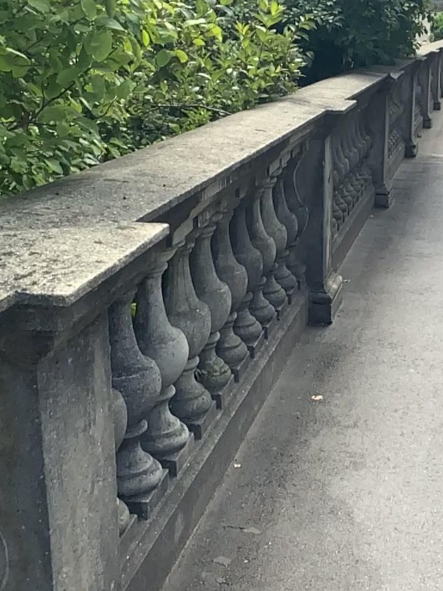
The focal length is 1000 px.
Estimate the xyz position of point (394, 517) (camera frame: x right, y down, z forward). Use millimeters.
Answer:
(509, 654, 2942)

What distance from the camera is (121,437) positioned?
88.5 inches

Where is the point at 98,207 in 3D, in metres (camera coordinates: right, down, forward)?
(-0.24, -0.17, 2.00)

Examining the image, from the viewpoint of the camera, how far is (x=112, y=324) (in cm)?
207

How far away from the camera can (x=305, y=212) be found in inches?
182

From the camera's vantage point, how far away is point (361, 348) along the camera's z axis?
14.1ft

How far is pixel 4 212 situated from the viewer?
194 centimetres

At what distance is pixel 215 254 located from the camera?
3.29 meters

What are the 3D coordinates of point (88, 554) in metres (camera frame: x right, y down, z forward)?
(-0.25, 0.49, 1.93)

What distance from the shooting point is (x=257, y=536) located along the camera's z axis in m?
2.85

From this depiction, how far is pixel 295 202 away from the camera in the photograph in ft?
14.6

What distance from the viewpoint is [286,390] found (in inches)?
153
